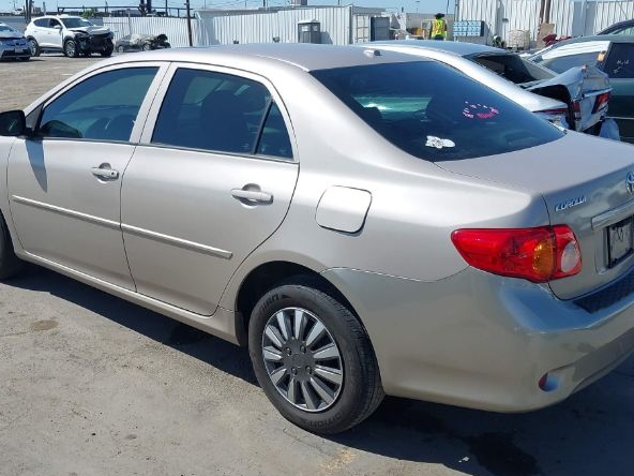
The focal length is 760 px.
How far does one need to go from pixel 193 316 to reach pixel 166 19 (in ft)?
131

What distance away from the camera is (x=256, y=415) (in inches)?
146

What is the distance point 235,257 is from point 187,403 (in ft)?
2.69

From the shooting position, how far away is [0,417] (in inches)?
143

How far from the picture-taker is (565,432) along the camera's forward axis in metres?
3.59

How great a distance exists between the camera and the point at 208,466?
327 cm

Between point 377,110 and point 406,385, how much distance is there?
4.07 ft

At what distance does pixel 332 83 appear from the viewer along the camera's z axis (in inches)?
142

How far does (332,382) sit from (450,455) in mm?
622

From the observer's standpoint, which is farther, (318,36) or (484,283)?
(318,36)

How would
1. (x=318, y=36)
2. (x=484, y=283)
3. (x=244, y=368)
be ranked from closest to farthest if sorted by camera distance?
(x=484, y=283)
(x=244, y=368)
(x=318, y=36)

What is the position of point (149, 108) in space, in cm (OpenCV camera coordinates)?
(-91, -70, 411)

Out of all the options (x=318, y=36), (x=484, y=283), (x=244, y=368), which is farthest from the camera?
(x=318, y=36)

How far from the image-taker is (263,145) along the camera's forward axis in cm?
358

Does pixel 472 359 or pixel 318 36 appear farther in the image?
pixel 318 36

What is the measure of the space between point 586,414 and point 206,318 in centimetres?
191

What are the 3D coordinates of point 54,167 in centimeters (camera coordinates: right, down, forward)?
(-157, -42, 450)

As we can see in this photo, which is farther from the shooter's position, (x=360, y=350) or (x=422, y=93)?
(x=422, y=93)

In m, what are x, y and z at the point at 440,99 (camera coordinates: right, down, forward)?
(0.62, -0.70, 3.87)

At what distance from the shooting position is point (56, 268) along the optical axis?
472cm

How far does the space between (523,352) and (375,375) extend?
0.66 meters

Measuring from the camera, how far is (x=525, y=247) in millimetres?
2829

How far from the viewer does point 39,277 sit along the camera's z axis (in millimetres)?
5540
